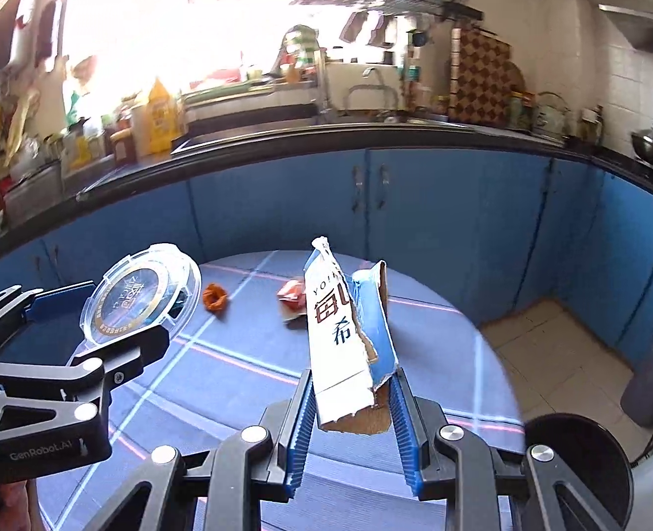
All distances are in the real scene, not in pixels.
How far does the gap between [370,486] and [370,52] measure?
1305 mm

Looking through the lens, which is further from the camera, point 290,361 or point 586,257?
point 586,257

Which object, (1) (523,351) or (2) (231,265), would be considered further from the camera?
(1) (523,351)

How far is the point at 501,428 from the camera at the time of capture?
0.214 m

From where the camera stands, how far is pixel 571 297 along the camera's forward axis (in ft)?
3.664

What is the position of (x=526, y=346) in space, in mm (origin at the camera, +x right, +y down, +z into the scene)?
(825, 317, 1026)

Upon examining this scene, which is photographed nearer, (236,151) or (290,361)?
(290,361)

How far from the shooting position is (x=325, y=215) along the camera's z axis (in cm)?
66.2

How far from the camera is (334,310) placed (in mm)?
116

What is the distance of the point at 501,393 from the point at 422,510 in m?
0.145

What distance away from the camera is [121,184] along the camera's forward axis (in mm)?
478

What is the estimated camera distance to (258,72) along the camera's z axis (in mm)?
877

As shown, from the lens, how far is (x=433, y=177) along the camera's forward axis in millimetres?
703

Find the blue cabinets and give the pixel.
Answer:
(452, 211)

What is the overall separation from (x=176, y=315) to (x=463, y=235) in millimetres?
849

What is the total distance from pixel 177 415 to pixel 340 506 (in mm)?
184

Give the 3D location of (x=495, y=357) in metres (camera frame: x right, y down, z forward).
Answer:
(0.187, 0.099, 0.288)

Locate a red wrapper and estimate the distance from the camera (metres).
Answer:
(291, 293), 0.369 metres

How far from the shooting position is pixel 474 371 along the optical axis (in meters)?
0.277

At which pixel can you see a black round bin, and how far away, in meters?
[580, 454], 0.249 meters
